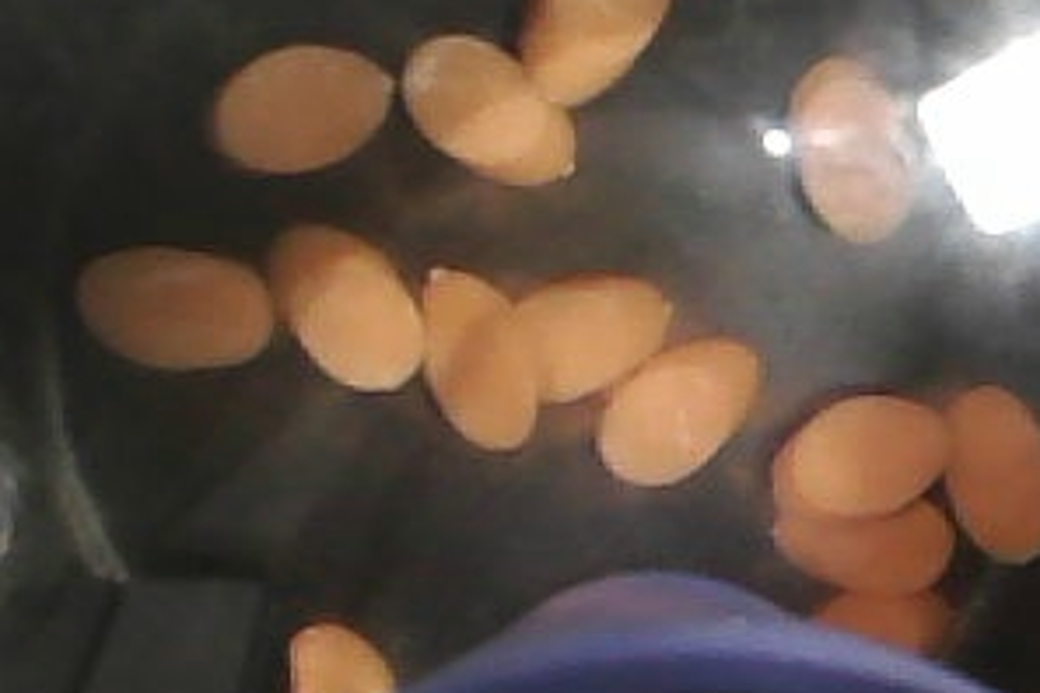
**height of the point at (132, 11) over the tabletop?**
about 0.0 cm

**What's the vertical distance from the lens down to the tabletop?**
about 24.7 cm

